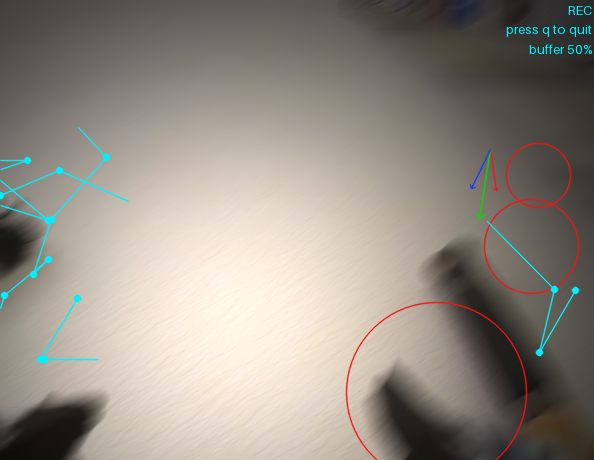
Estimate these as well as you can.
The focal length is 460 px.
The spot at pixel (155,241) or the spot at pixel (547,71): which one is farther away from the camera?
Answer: the spot at pixel (547,71)
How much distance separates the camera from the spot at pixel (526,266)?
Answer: ~18.4 inches
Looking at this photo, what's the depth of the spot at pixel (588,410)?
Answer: ~13.3 inches
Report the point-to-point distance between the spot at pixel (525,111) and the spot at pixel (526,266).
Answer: ~15.8 inches
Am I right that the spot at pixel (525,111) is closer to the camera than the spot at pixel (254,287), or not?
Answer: nope
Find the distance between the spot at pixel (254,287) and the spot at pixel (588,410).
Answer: ~11.7 inches
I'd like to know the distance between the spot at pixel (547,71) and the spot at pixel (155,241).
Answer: ~33.9 inches
